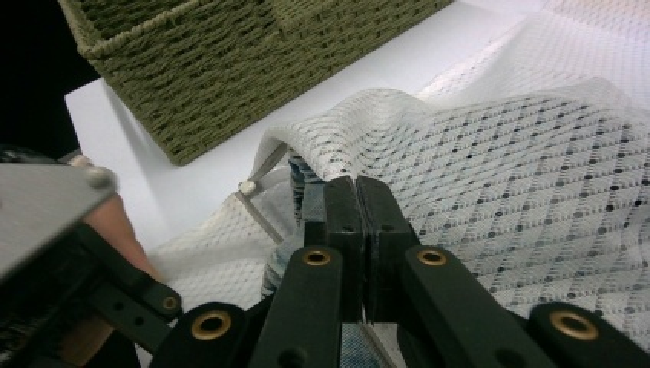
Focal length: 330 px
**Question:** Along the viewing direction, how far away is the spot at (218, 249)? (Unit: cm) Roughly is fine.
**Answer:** 24 cm

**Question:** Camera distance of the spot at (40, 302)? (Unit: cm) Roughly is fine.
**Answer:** 12 cm

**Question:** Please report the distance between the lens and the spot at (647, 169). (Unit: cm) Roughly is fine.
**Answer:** 15 cm

